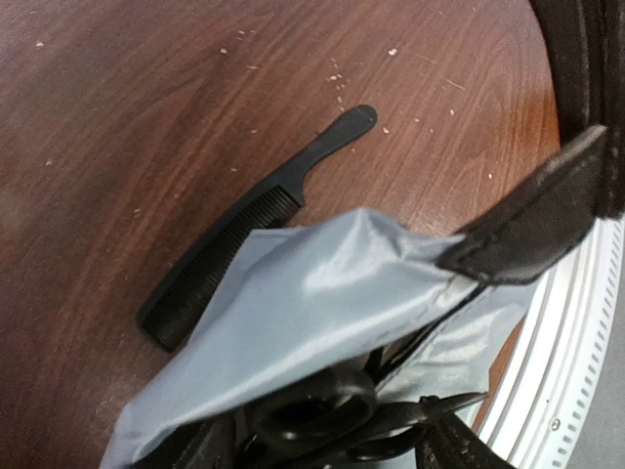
In the real scene, the point at (411,141) and the point at (118,346) are separated by 21 cm, point to point.
Between the point at (370,52) and the point at (132,122), the distance is 17 cm.
Going straight from the point at (104,374) to the point at (487,431) covers 24 cm.
Comparing the point at (132,122) and the point at (118,346), the more distant object is the point at (132,122).
The point at (370,52) sits 21 cm from the camera.
Ranking the point at (104,374) and the point at (411,141) by depth, the farther comes out as the point at (411,141).
The point at (487,431) has a depth from the camera of 18 cm.
